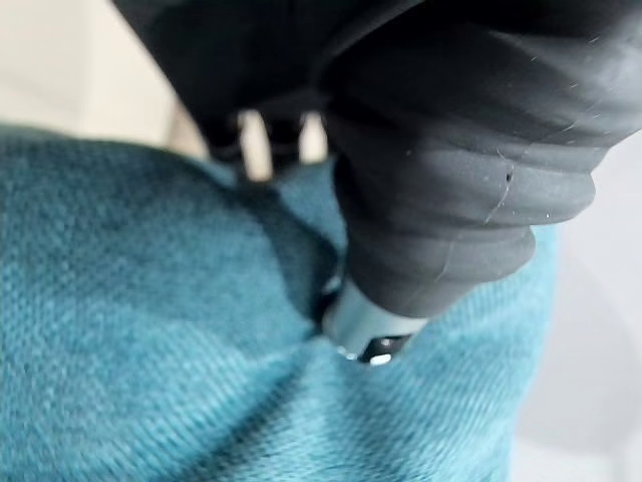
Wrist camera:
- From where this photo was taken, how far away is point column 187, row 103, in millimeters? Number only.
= 94
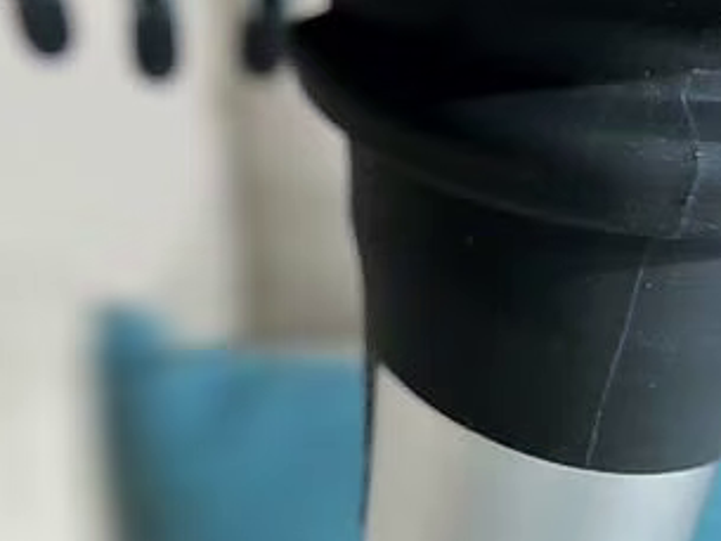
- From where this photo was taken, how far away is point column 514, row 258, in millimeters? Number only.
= 86
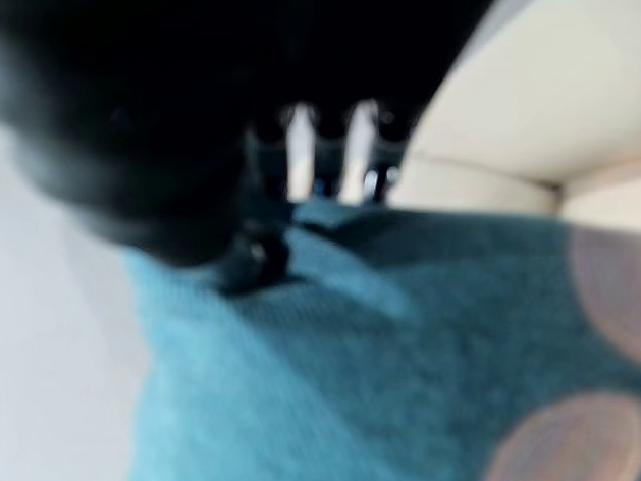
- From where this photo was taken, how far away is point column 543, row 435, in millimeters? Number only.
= 90
